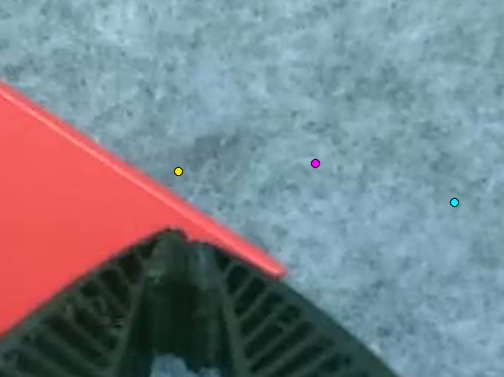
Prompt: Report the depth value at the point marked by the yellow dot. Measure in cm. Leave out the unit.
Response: 13.6

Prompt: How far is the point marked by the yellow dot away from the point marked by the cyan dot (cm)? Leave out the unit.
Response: 4.7

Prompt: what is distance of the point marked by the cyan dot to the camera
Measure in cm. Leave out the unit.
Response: 13.3

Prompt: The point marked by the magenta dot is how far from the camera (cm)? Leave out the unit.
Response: 13.4

